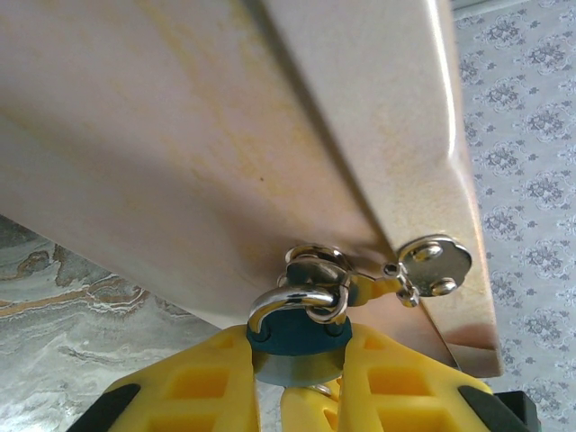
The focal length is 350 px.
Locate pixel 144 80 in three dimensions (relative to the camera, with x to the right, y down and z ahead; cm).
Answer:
(-1.8, -1.7, 4.3)

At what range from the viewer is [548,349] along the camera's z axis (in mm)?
581

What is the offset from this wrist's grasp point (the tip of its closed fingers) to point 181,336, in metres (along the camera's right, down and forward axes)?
(-0.054, 0.021, 0.073)

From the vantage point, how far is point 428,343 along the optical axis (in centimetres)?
12.0

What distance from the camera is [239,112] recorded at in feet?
0.149

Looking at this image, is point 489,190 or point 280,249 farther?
point 489,190

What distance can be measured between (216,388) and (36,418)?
0.310 ft

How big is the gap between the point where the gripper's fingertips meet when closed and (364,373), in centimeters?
2.9

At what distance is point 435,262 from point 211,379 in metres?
0.048

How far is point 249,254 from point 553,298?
683mm

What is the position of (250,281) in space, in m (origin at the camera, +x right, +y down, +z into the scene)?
(-0.011, 0.016, 0.090)

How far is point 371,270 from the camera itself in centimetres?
7.4

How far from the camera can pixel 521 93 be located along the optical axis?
0.617 meters

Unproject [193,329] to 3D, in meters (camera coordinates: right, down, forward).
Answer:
(-0.048, 0.055, 0.171)

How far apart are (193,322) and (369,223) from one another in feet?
0.448

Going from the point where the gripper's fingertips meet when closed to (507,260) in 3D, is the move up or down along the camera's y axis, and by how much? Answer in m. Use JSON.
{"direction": "down", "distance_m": 0.043}

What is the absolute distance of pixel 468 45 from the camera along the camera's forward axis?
668 millimetres

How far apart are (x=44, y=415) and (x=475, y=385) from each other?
13.4 centimetres

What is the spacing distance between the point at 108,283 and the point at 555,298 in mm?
683

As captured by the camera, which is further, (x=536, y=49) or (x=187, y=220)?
(x=536, y=49)

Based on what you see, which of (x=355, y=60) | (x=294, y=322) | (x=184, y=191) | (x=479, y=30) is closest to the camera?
(x=355, y=60)

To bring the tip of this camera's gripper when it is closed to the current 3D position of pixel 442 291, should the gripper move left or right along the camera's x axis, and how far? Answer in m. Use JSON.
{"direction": "right", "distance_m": 0.028}

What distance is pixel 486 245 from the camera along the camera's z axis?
63.8 cm

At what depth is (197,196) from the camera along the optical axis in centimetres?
6.2

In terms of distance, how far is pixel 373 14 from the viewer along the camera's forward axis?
0.115 ft

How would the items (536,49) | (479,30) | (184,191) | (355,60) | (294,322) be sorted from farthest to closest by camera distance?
(479,30)
(536,49)
(294,322)
(184,191)
(355,60)

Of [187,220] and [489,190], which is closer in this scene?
[187,220]
